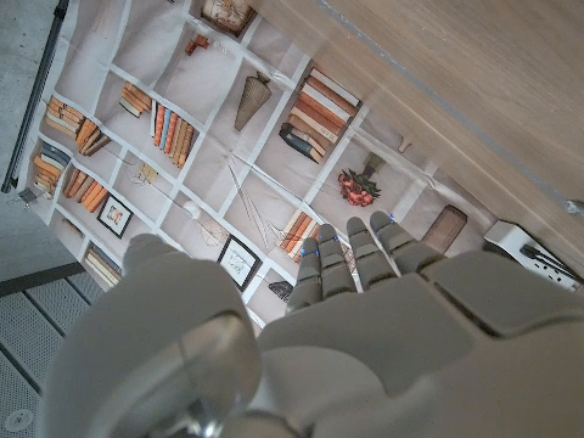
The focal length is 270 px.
Checking the spot at (220, 167) against the spot at (9, 79), the farther from the camera turns out to be the spot at (9, 79).
The photo places the spot at (310, 95) at a depth of 62.2 cm.
Between the spot at (202, 228) and the spot at (413, 220), the one closer to the camera is the spot at (413, 220).
